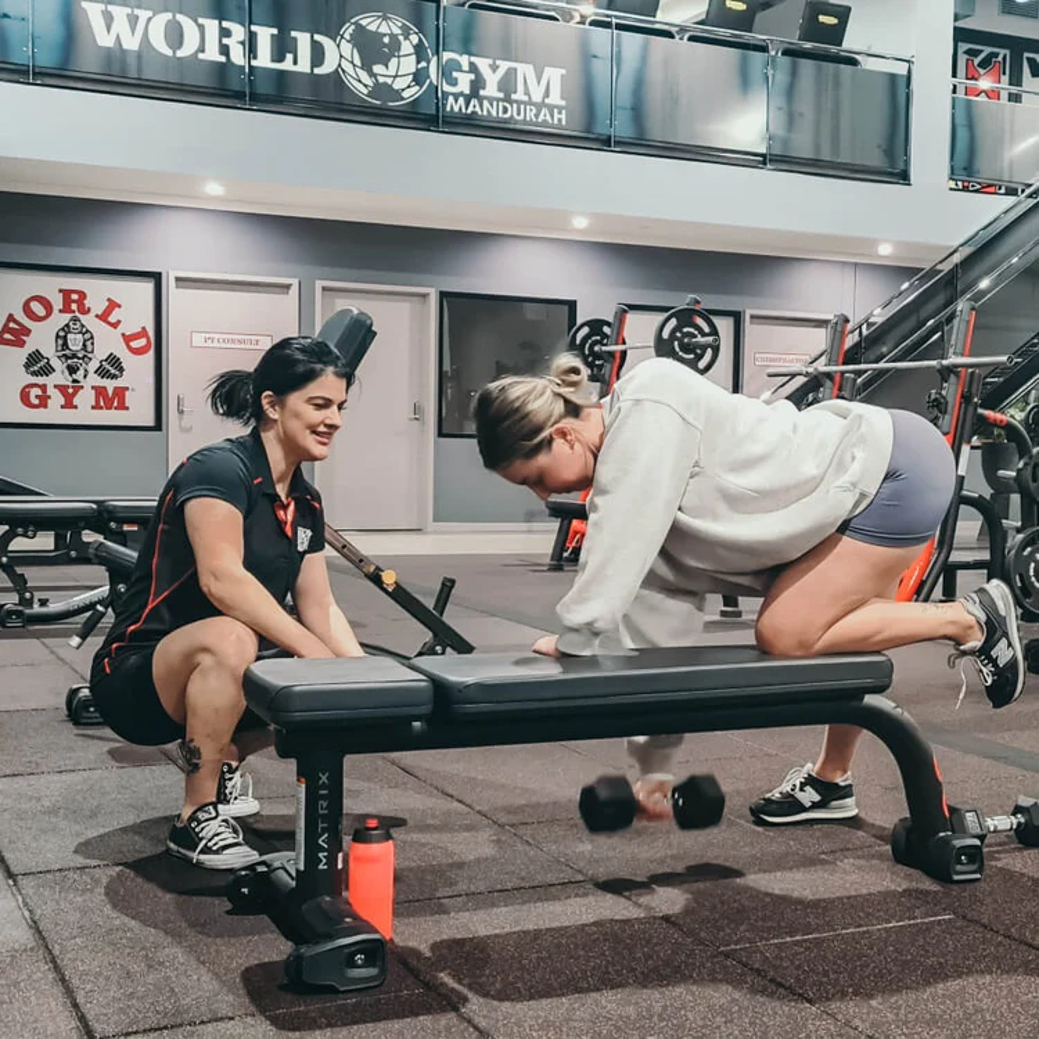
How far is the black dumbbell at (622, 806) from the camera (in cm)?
202.5
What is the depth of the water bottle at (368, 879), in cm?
190.3
